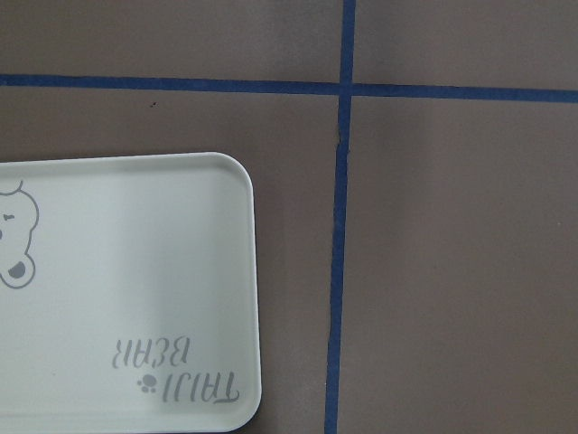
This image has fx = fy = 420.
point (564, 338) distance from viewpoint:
33.6cm
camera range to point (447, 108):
34.2cm
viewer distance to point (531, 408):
33.6cm
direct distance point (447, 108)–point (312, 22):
13.3cm
